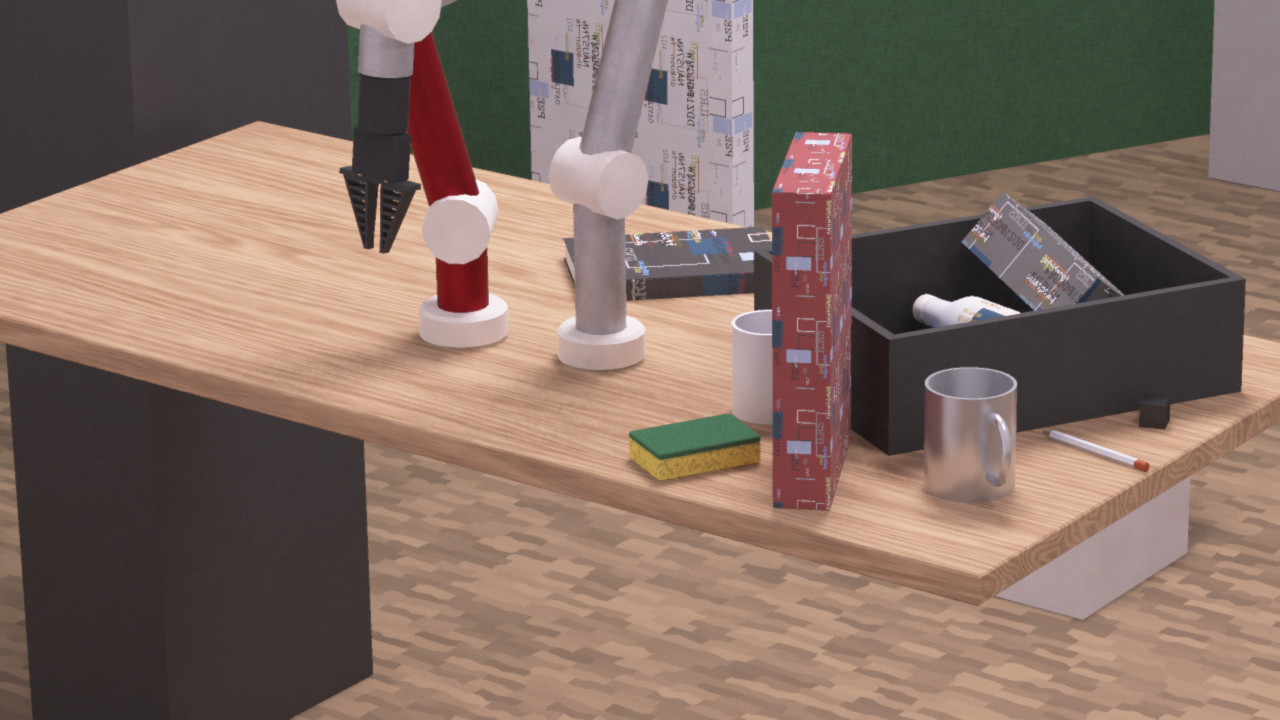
| closer: the pencil @ (1098, 450) or the point at (37, 250) | the pencil @ (1098, 450) |
| the cube @ (1154, 411) camera distance | 13 ft |
| shallower of the box @ (811, 320) and the point at (222, 659) | the box @ (811, 320) |
| the sponge @ (694, 447) depth (from camera) | 13 ft |
